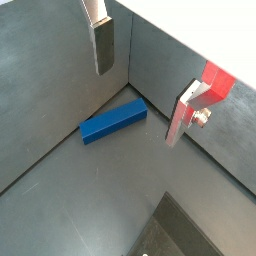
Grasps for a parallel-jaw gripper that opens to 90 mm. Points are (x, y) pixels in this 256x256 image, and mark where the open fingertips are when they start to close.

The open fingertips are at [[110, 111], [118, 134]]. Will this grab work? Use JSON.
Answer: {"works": true}

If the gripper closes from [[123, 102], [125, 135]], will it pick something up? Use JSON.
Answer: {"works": true}

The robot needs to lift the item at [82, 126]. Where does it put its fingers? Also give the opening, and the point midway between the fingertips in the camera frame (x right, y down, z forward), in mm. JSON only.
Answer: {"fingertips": [[111, 108], [119, 137]], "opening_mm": 65, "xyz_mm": [-22, -11, 353]}

